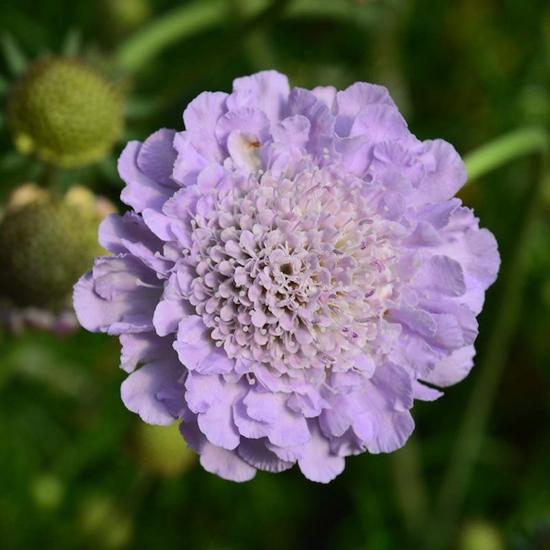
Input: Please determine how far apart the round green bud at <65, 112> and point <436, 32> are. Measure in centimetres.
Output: 12.7 centimetres.
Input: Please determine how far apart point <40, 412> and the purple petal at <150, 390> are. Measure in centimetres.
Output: 12.0 centimetres.
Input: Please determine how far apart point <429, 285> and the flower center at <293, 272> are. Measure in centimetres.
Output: 1.9 centimetres.
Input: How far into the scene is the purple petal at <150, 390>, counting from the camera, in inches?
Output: 6.3 inches.
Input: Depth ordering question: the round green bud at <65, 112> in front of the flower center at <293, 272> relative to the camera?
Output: Nope.
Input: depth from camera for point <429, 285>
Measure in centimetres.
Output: 16.3 centimetres.
